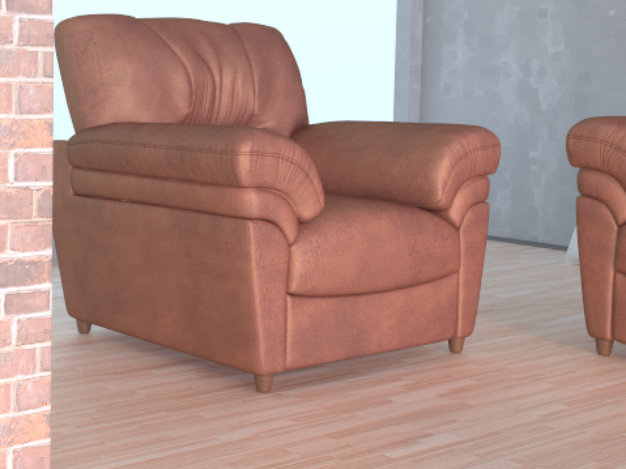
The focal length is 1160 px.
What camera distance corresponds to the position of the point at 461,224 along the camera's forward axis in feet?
10.4

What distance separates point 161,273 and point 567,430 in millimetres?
1039

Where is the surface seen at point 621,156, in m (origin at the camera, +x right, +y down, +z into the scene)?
(0.81, -0.21, 3.14)

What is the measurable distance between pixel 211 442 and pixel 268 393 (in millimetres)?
400

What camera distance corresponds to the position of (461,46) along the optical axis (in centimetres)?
574

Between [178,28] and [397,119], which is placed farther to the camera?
[397,119]

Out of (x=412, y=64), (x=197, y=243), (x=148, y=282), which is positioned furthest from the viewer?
(x=412, y=64)

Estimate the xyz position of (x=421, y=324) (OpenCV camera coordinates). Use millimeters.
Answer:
(280, 234, 3076)

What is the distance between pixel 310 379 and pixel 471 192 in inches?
27.2

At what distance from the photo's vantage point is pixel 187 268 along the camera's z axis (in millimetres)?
2822

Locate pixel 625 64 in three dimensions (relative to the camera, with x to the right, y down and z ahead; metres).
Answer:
(1.34, -0.74, 5.10)

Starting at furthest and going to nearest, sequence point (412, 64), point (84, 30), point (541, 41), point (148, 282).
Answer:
point (412, 64) → point (541, 41) → point (84, 30) → point (148, 282)

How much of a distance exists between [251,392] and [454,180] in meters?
0.80

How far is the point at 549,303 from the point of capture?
13.3 feet

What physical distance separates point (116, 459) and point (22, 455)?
234 millimetres

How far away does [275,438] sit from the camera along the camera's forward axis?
7.89 ft

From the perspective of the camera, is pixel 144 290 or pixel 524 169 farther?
pixel 524 169

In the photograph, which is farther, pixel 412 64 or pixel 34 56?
pixel 412 64

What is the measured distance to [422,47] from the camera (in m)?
5.93

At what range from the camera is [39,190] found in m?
2.01

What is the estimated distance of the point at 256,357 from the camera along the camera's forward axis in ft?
8.88

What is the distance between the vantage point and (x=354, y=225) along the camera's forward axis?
2.86 meters

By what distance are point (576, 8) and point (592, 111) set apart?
1.54 ft
